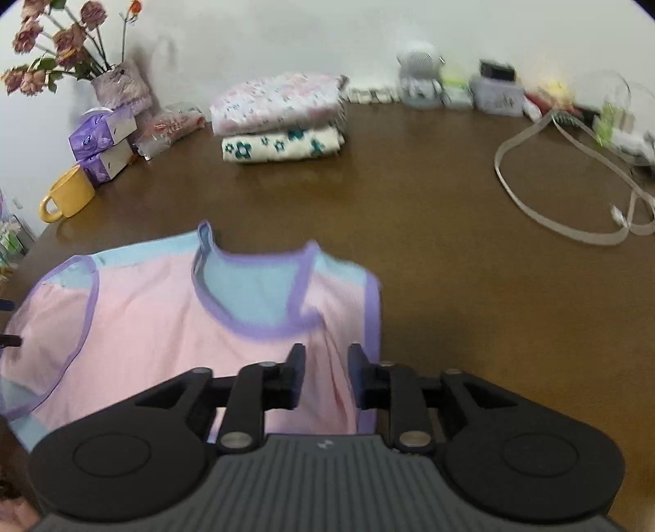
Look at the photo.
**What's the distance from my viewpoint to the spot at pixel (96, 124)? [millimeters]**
438

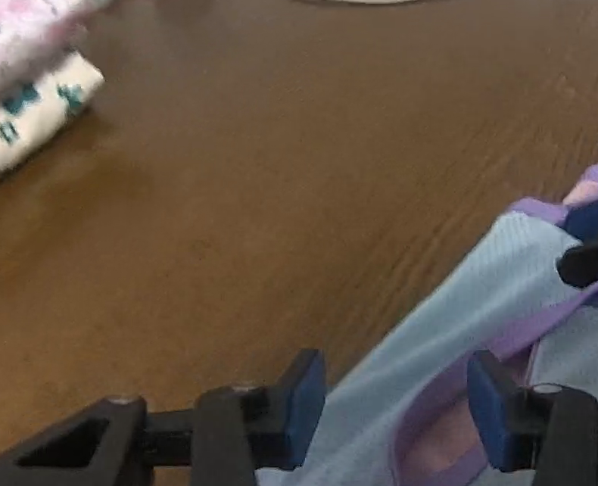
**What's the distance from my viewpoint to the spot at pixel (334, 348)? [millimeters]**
212

